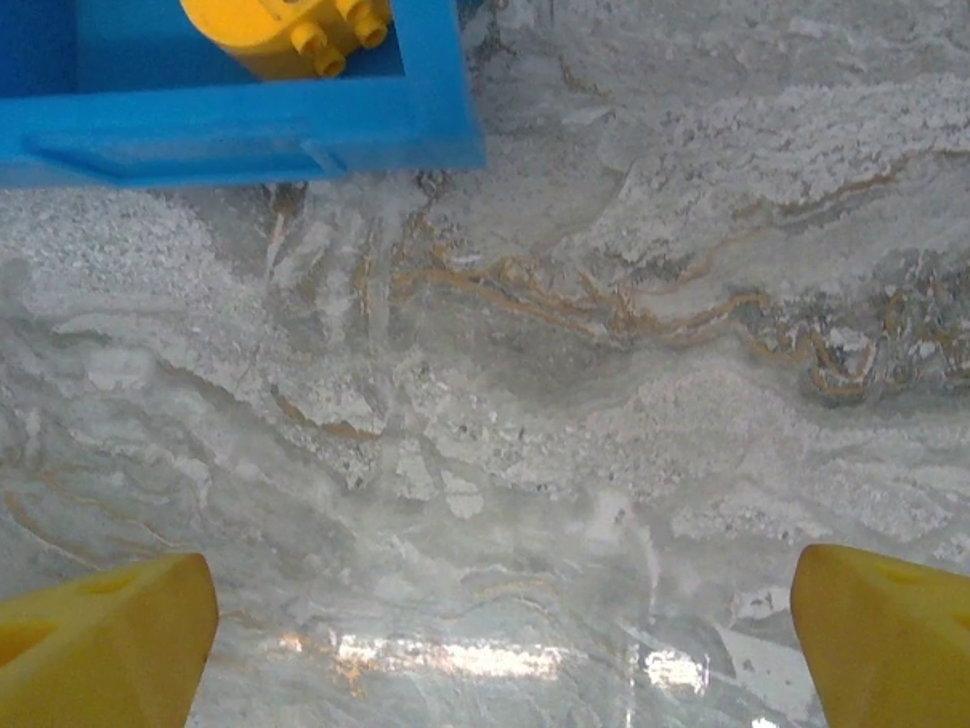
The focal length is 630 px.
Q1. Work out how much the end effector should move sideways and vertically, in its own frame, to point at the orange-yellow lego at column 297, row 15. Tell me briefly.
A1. The gripper should go 5.5 centimetres left and 8.1 centimetres up.

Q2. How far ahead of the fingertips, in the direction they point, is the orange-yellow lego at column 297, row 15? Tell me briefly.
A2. Still 12.1 centimetres.

